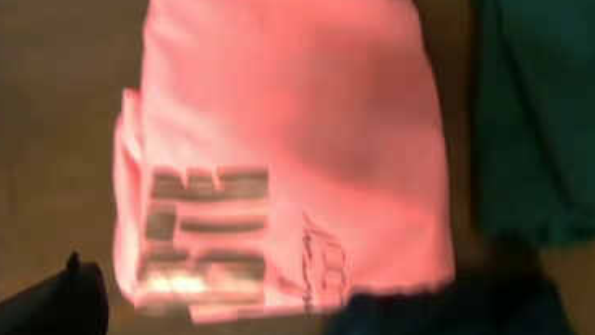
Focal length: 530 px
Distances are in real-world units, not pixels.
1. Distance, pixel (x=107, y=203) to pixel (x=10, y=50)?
~13 centimetres
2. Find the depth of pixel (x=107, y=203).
~32 centimetres
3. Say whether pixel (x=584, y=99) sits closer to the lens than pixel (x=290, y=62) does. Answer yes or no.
yes
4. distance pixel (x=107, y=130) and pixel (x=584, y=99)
~28 centimetres
